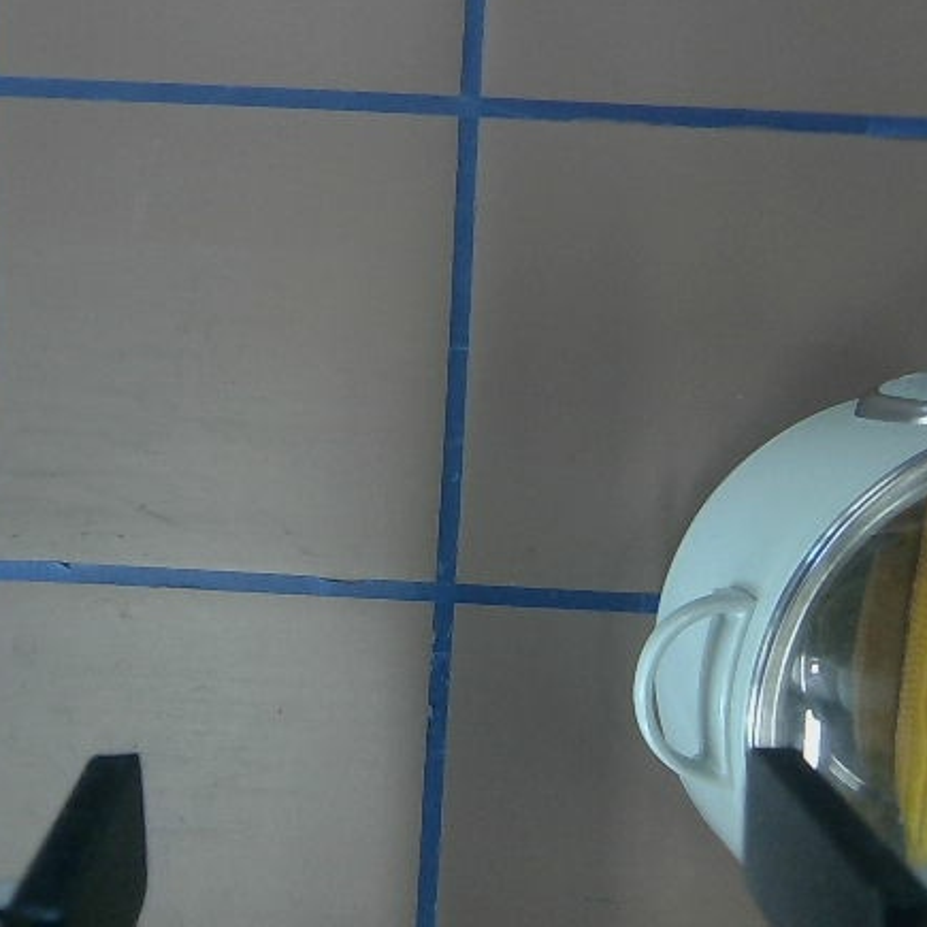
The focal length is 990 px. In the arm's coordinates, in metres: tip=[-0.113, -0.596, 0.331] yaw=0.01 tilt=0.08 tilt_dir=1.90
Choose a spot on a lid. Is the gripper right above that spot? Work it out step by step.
Lid: at (896, 680)
Going straight down, the gripper lands at: (402, 514)
Offset right in the image ≈ 0.223 m
Offset up in the image ≈ -0.073 m
Image right, in the arm's axes = (cos(yaw), sin(yaw)) = (cos(0.01), sin(0.01)) = (1.000, 0.010)
Image up, in the arm's axes = (-sin(yaw), cos(yaw)) = (-0.010, 1.000)
Move = offset right * image right + offset up * image up = 0.223 * (1.000, 0.010) + (-0.073) * (-0.010, 1.000) = (0.224, -0.071) m
Goal = tip + move = (-0.113, -0.596) + (0.224, -0.071) = (0.111, -0.667) m
Length of the move = sqrt(0.224^2 + (-0.071)^2) = 0.235 m
Lined up (within 0.02 m)? 0.235 >= 0.02, so no
